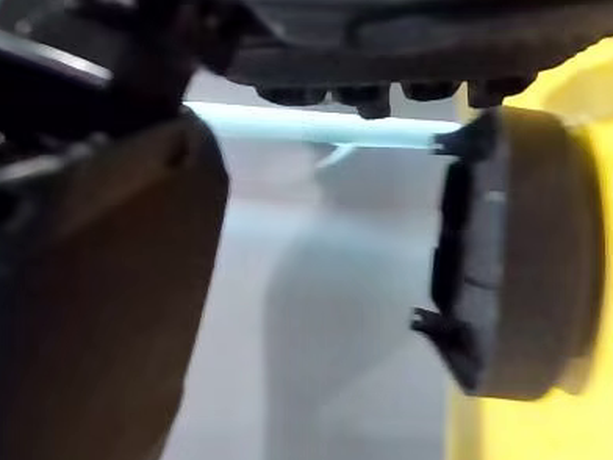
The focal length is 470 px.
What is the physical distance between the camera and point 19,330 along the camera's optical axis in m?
0.048

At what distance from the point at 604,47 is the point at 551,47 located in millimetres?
166

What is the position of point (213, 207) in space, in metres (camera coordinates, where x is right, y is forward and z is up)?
(-0.014, 0.073, 0.003)

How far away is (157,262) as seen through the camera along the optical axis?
6.4cm

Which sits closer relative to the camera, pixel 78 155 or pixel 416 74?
pixel 78 155

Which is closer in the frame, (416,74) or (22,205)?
(22,205)

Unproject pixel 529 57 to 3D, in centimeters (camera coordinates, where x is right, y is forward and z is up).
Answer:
(3.3, 6.6, 2.5)

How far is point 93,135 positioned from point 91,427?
0.036 m

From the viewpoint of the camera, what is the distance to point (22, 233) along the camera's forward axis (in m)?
0.045

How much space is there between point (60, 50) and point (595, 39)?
66mm

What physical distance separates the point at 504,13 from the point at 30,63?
5.2 centimetres

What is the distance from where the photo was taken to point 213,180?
0.234ft

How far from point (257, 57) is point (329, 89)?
3.6cm

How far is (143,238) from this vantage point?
0.196ft

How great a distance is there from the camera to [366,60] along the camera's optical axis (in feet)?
0.222

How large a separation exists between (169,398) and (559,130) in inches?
7.68

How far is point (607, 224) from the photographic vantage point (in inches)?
7.46

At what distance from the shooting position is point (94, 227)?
2.04 inches

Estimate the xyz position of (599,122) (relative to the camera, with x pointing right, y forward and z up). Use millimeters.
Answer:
(128, 193, 46)

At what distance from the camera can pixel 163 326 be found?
0.071 meters
